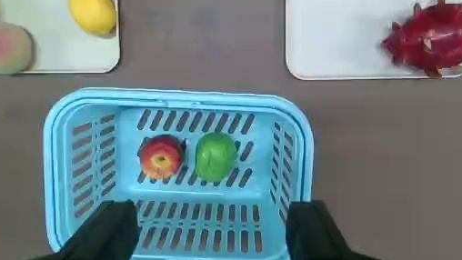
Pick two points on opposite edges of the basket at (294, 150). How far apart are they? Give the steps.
Actual span ≈ 32.3 cm
Edges: (43, 178), (311, 190)
Span in the image = √((311 - 43)² + (190 - 178)²) = 268 px
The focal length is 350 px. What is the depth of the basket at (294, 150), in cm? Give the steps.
Distance from the camera = focal length · actual span / span in the image = 350 · 32.3 / 268 = 42.2 cm
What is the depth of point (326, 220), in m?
0.119
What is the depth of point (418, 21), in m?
0.504
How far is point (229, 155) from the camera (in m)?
0.544
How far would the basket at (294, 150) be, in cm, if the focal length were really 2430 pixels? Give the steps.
Distance from the camera = focal length · actual span / span in the image = 2430 · 32.3 / 268 = 292.9 cm
